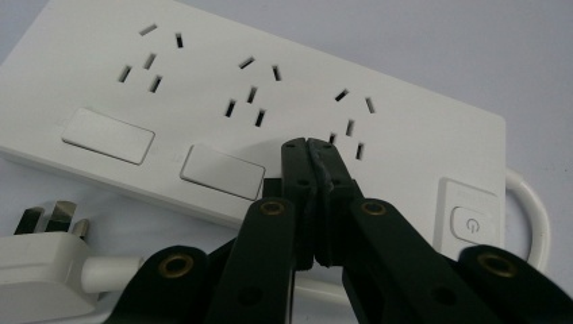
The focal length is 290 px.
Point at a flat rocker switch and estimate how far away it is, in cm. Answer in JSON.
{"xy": [222, 172], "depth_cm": 11.1}
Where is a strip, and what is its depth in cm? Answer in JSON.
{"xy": [203, 61], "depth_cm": 12.5}
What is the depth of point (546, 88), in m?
0.18
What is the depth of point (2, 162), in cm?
12.3
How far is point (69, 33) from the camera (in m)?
0.12
